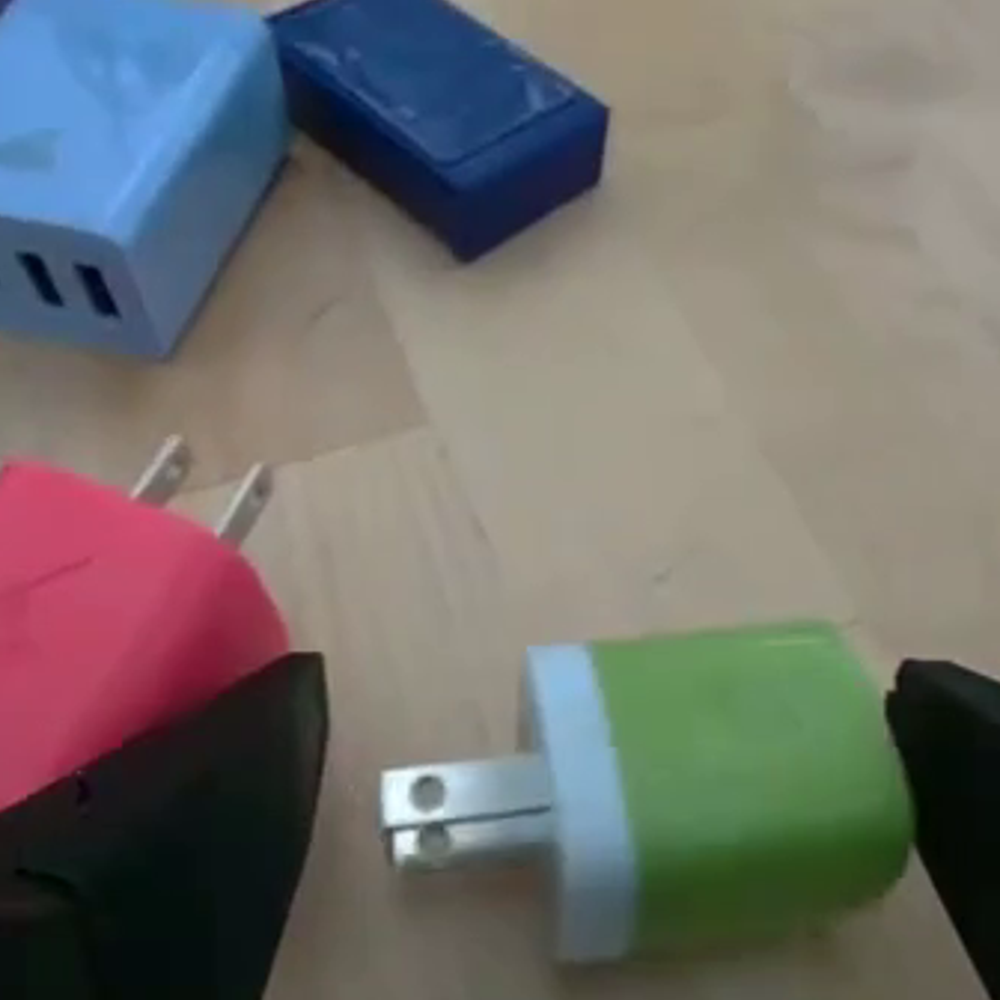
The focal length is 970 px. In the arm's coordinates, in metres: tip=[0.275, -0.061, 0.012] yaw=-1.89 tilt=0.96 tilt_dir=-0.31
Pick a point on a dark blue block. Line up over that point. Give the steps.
Dark blue block: at (438, 111)
Spot straight below the gripper: (602, 689)
Offset right in the picture ≈ -0.023 m
Offset up in the picture ≈ 0.109 m
Picture right, in the arm's axes = (cos(yaw), sin(yaw)) = (cos(-1.89), sin(-1.89)) = (-0.314, -0.949)
Picture up, in the arm's axes = (-sin(yaw), cos(yaw)) = (0.949, -0.314)
Move = offset right × picture right + offset up × picture up = -0.023 × (-0.314, -0.949) + 0.109 × (0.949, -0.314) = (0.111, -0.012) m
New position = tip + move = (0.275, -0.061) + (0.111, -0.012) = (0.386, -0.073) m
Distance to move = √(0.111² + (-0.012)²) = 0.112 m
Lined up already (within 0.02 m)? 0.112 ≥ 0.02, so no
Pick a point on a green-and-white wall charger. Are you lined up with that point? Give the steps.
Green-and-white wall charger: at (697, 787)
Spot straight below the gripper: (602, 689)
Offset right in the picture ≈ 0.008 m
Offset up in the picture ≈ -0.014 m
Picture right, in the arm's axes = (cos(yaw), sin(yaw)) = (cos(-1.89), sin(-1.89)) = (-0.314, -0.949)
Picture up, in the arm's axes = (-sin(yaw), cos(yaw)) = (0.949, -0.314)
Move = offset right × picture right + offset up × picture up = 0.008 × (-0.314, -0.949) + (-0.014) × (0.949, -0.314) = (-0.016, -0.003) m
New position = tip + move = (0.275, -0.061) + (-0.016, -0.003) = (0.259, -0.064) m
Distance to move = √((-0.016)² + (-0.003)²) = 0.016 m
Lined up (within 0.02 m)? 0.016 < 0.02, so yes
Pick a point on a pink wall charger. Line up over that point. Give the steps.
Pink wall charger: at (28, 656)
Spot straight below the gripper: (602, 689)
Offset right in the picture ≈ -0.059 m
Offset up in the picture ≈ -0.005 m (measured parallel to the ground, though from here the point appears above the landing spot)
Picture right, in the arm's axes = (cos(yaw), sin(yaw)) = (cos(-1.89), sin(-1.89)) = (-0.314, -0.949)
Picture up, in the arm's axes = (-sin(yaw), cos(yaw)) = (0.949, -0.314)
Move = offset right × picture right + offset up × picture up = -0.059 × (-0.314, -0.949) + (-0.005) × (0.949, -0.314) = (0.014, 0.058) m
New position = tip + move = (0.275, -0.061) + (0.014, 0.058) = (0.289, -0.003) m
Distance to move = √(0.014² + 0.058²) = 0.060 m
Lined up already (within 0.02 m)? 0.060 ≥ 0.02, so no
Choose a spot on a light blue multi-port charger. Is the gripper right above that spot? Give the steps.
Light blue multi-port charger: at (87, 150)
Spot straight below the gripper: (602, 689)
Offset right in the picture ≈ -0.076 m
Offset up in the picture ≈ 0.083 m
Picture right, in the arm's axes = (cos(yaw), sin(yaw)) = (cos(-1.89), sin(-1.89)) = (-0.314, -0.949)
Picture up, in the arm's axes = (-sin(yaw), cos(yaw)) = (0.949, -0.314)
Move = offset right × picture right + offset up × picture up = -0.076 × (-0.314, -0.949) + 0.083 × (0.949, -0.314) = (0.103, 0.046) m
New position = tip + move = (0.275, -0.061) + (0.103, 0.046) = (0.378, -0.015) m
Distance to move = √(0.103² + 0.046²) = 0.113 m
Lined up (within 0.02 m)? 0.113 ≥ 0.02, so no
